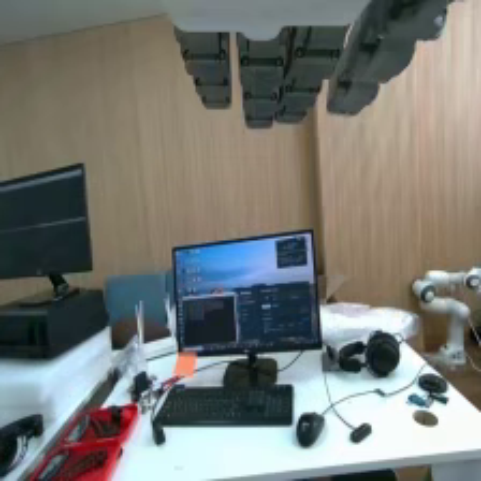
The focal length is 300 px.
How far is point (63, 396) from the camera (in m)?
1.06
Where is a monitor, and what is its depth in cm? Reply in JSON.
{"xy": [44, 217], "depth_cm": 123.1}
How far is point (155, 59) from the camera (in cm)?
278.2
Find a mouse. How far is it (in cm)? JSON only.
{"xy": [310, 426], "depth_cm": 79.9}
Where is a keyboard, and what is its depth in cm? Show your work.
Position in the image: (273, 404)
Opposite edges: (163, 407), (290, 405)
Size in the image = √((290 - 163)² + (407 - 405)²) = 127 px
Real size ≈ 42.4 cm
Distance = focal length · real size / size in the image = 300 · 42.4 / 127 = 100.2 cm
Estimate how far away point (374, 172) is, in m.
2.49
